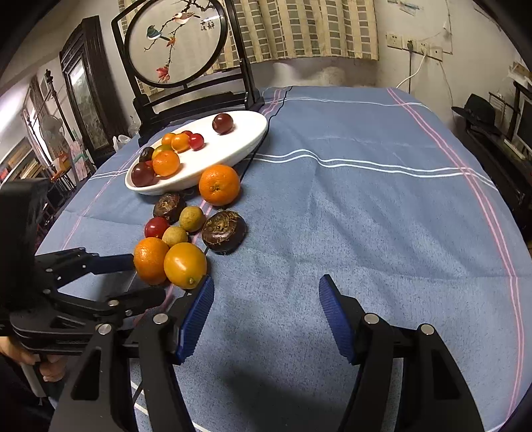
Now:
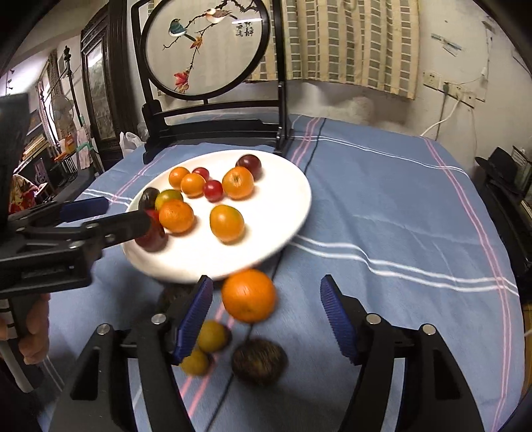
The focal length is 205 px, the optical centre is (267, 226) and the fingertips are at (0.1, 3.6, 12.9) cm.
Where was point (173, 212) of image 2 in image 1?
[163, 161]
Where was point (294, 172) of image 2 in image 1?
[256, 116]
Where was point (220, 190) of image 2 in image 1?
[201, 139]
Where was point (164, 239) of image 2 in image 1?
[155, 179]
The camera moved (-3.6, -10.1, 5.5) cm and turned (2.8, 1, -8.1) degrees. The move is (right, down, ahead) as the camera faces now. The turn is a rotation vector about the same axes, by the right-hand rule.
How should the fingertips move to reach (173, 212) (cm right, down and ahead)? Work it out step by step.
Same point in image 1: (163, 161)
Lens distortion: too large to triangulate
Depth ≈ 22.0 cm
Right of the camera ≈ -10.9 cm
Down from the camera ≈ -1.6 cm
From the fingertips = (right, down, depth) − fingertips = (-10.9, -1.6, 22.0) − (0.1, 3.6, 12.9) = (-11.0, -5.2, 9.1) cm
If I closed now, would that point be between the fingertips? no
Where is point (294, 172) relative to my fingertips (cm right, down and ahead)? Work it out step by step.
Same point in image 1: (256, 116)
Lens distortion: too large to triangulate
Depth ≈ 27.4 cm
Right of the camera ≈ 3.8 cm
Down from the camera ≈ -7.4 cm
From the fingertips = (right, down, depth) − fingertips = (3.8, -7.4, 27.4) − (0.1, 3.6, 12.9) = (3.7, -11.0, 14.5) cm
If I closed now, would that point be between the fingertips? no
